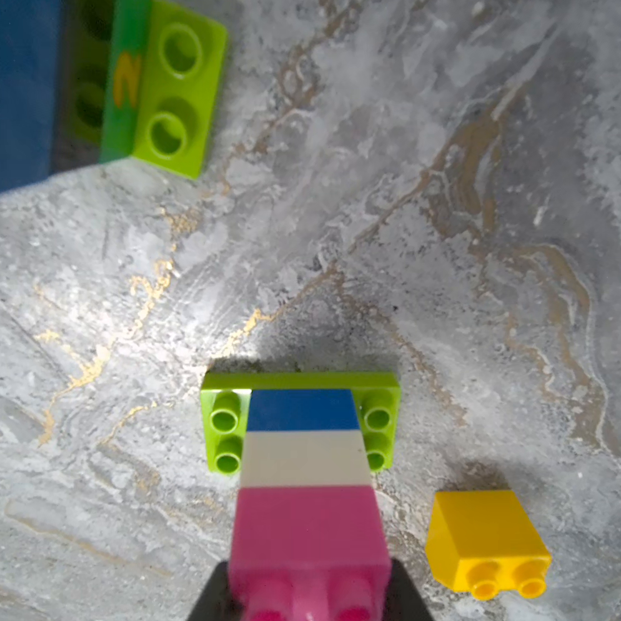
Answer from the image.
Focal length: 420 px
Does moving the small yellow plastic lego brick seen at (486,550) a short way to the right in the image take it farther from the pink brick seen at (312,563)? yes
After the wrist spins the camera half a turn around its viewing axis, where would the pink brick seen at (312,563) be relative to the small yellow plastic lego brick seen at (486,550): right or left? right
